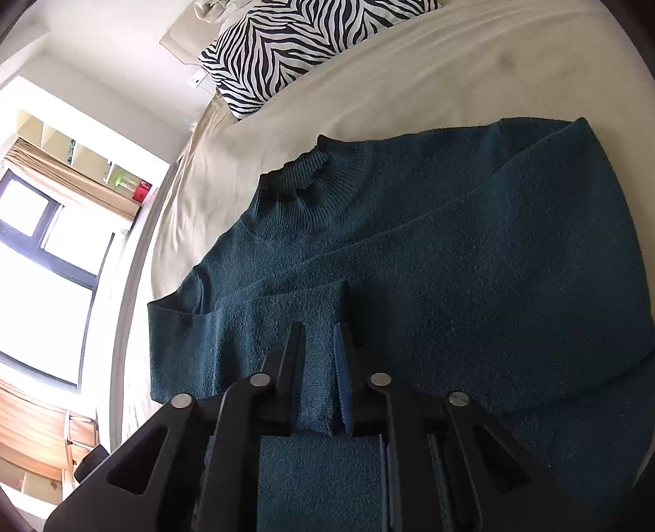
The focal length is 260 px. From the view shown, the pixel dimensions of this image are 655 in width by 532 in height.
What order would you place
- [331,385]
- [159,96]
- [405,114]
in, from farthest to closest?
[159,96], [405,114], [331,385]

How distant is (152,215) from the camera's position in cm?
140.4

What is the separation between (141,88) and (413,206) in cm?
234.1

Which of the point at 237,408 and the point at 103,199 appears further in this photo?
the point at 103,199

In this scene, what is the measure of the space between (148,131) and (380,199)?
223.2cm

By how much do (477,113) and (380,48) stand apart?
0.29m

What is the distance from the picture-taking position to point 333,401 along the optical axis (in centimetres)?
14.9

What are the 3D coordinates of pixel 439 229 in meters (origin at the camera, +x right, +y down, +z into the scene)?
(0.073, -0.023, 0.157)

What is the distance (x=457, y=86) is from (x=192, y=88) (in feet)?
6.62

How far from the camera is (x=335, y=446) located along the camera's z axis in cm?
14.8

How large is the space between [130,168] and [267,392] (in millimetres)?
2468

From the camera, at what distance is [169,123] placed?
1.66 m

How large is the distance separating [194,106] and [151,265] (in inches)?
67.09

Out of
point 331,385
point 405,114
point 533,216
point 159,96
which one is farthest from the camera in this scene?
point 159,96

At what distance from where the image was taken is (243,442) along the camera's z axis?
2.02 inches

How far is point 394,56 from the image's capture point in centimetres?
28.6

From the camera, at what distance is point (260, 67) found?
1.521ft

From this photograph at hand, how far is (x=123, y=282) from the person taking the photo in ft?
3.97

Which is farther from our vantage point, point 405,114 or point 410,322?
point 405,114

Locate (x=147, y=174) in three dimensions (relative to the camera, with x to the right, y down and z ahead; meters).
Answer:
(-1.552, -0.799, 1.737)

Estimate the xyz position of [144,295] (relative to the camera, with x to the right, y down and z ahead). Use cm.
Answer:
(-48.2, 8.0, 55.4)

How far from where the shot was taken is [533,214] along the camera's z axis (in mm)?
115

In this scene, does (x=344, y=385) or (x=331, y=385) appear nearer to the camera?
(x=344, y=385)
